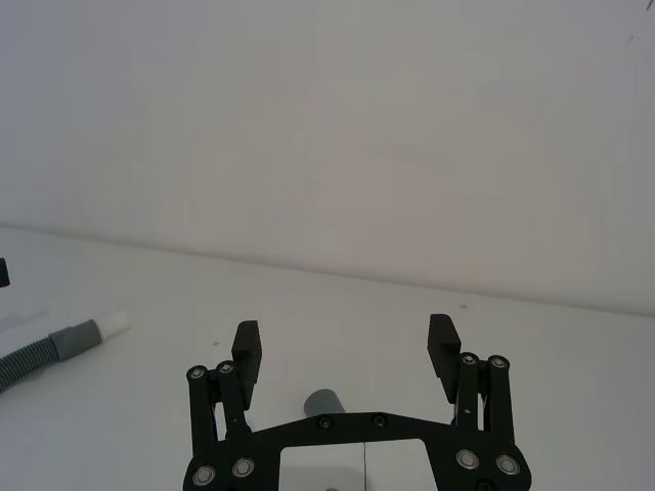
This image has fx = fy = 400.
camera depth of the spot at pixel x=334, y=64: 41.9 centimeters.
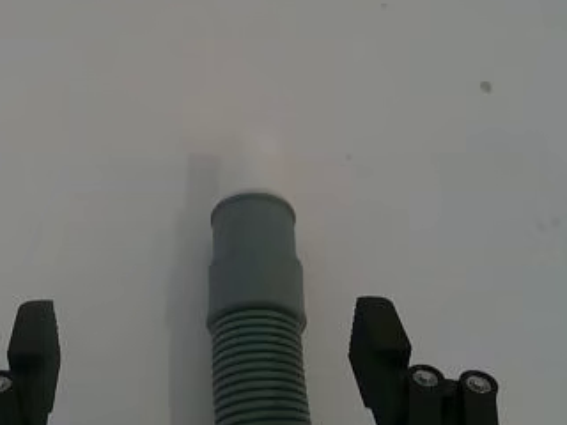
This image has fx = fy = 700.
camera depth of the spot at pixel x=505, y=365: 22.1 centimeters.
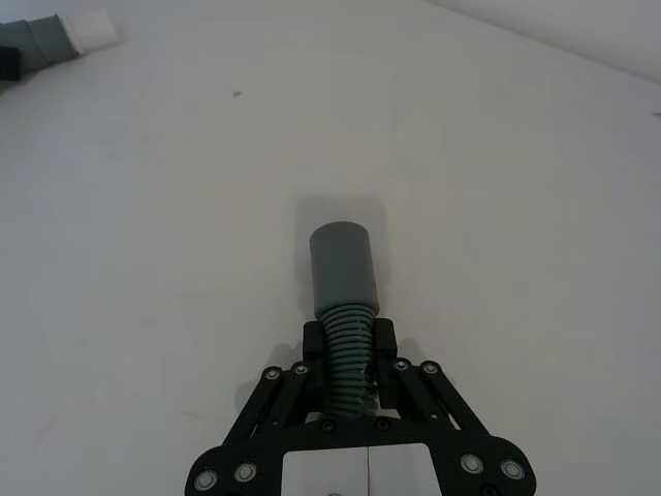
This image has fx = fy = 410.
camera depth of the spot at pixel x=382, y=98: 24.6 centimeters.
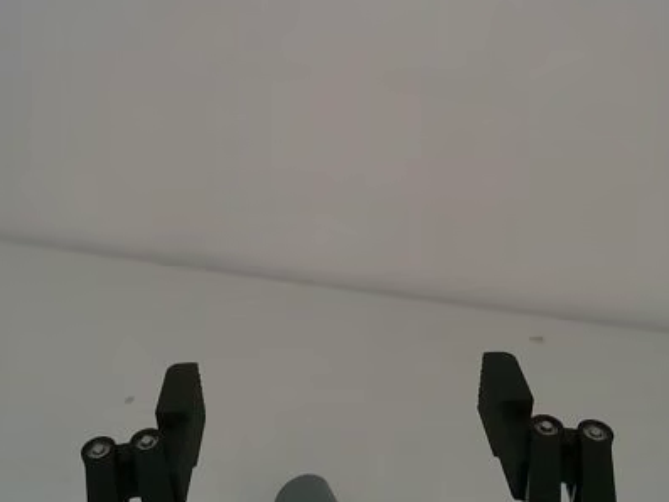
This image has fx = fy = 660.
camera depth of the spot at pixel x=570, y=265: 49.6 centimeters.
